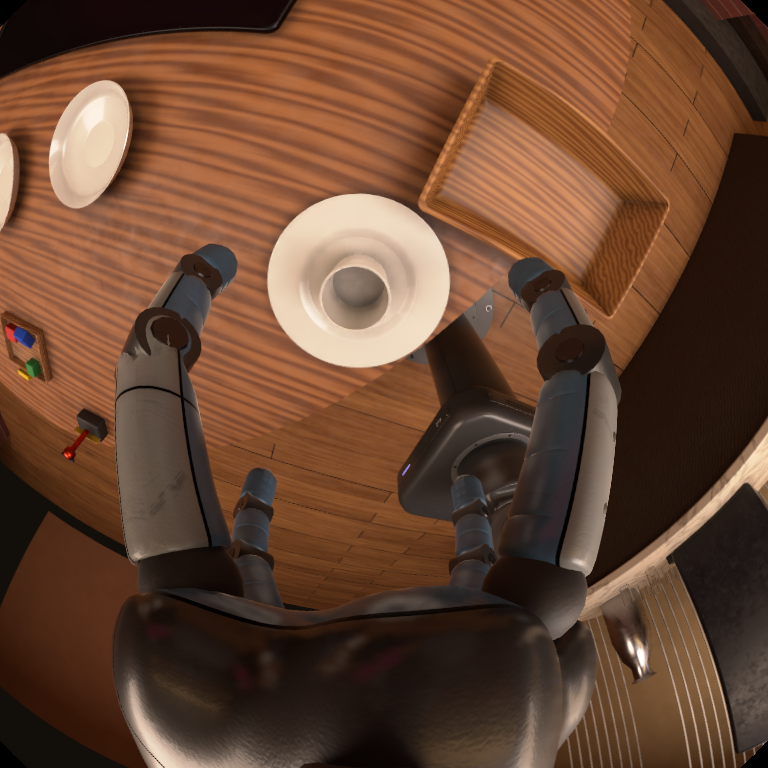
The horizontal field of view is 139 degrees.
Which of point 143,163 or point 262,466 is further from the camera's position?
point 262,466

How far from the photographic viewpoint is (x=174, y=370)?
0.053 metres

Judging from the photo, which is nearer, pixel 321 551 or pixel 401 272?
pixel 401 272

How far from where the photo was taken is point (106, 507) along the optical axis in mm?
2229

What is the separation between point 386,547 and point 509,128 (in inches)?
101.63

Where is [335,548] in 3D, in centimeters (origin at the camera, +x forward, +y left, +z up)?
(229.7, 39.2, -132.9)

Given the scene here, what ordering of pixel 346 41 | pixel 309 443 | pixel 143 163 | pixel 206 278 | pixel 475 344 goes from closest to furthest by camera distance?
pixel 206 278 < pixel 346 41 < pixel 143 163 < pixel 475 344 < pixel 309 443

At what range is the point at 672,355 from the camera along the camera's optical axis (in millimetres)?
1099

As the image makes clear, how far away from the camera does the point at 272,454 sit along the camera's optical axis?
1685 millimetres

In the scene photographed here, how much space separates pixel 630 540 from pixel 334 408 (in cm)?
159.0

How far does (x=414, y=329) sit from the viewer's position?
0.461 metres

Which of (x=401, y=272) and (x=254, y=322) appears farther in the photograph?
(x=254, y=322)

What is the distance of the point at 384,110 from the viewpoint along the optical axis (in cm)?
29.9

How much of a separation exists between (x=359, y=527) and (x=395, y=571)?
891mm

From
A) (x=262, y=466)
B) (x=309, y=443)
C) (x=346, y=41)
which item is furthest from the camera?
(x=262, y=466)

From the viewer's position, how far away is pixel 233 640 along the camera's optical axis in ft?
0.088

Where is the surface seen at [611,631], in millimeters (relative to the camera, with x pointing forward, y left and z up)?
(1077, -1312, -1428)

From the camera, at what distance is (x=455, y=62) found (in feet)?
0.832

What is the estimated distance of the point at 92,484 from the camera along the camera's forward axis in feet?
6.619

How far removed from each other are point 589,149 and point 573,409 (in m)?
0.455

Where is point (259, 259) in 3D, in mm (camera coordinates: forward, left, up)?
(408, 180, 180)

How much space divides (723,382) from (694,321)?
1.183 ft

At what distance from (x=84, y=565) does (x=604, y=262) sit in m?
5.837
